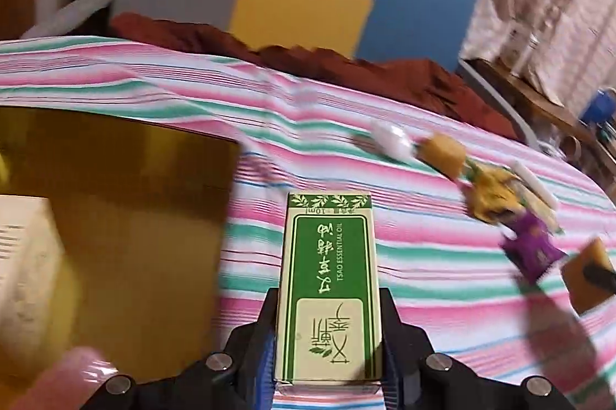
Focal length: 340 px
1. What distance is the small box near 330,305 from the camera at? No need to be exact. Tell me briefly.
In camera coordinates, the small box near 330,305 has a depth of 100mm.
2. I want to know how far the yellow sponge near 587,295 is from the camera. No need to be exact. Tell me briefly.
From the viewpoint of this photo, the yellow sponge near 587,295 is 260mm away.
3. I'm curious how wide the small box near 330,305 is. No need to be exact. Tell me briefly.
The small box near 330,305 has a width of 31mm.
